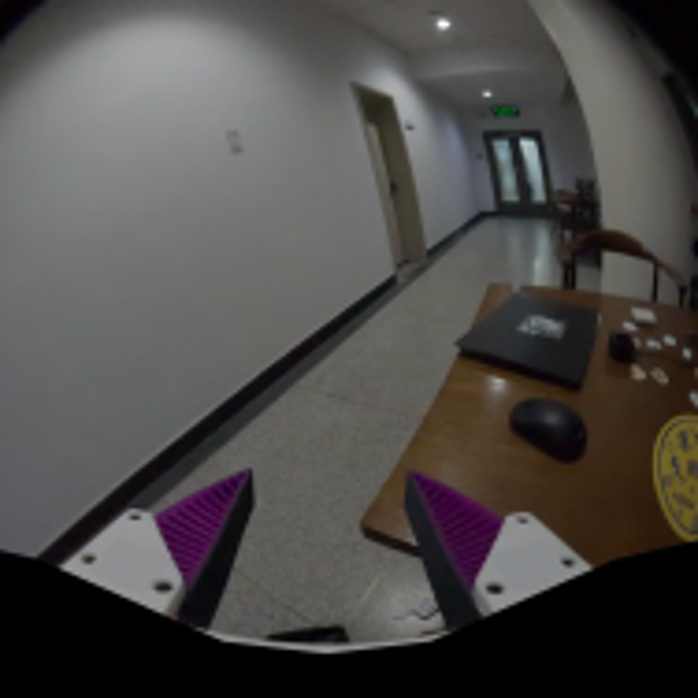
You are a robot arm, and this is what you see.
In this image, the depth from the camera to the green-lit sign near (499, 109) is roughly 15 ft.
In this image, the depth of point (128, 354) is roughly 4 ft.
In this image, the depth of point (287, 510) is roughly 4 ft.
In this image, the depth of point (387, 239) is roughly 10 ft.
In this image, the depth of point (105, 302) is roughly 4 ft.
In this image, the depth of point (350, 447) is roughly 5 ft.
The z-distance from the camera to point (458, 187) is 16 ft.
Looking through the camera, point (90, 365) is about 4 ft away.
